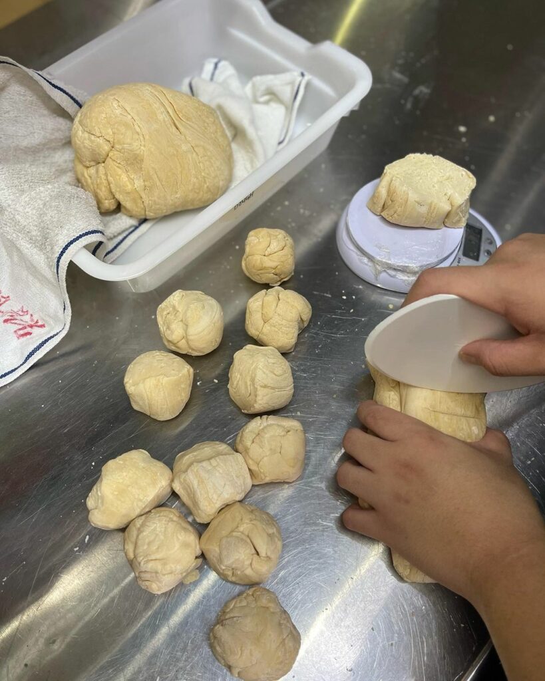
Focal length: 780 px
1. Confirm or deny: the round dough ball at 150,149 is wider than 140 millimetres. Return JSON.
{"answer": true}
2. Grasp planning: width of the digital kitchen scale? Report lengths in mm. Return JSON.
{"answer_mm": 178}
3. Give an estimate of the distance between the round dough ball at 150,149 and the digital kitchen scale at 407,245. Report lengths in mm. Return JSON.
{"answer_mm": 292}
